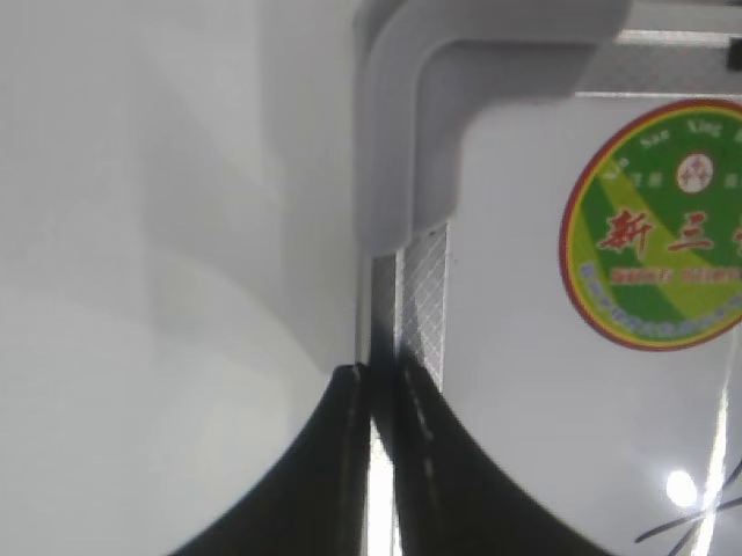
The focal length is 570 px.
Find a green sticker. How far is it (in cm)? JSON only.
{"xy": [662, 226], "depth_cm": 12.2}
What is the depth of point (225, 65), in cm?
10.6
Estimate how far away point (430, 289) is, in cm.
12.1
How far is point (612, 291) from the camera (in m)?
0.126
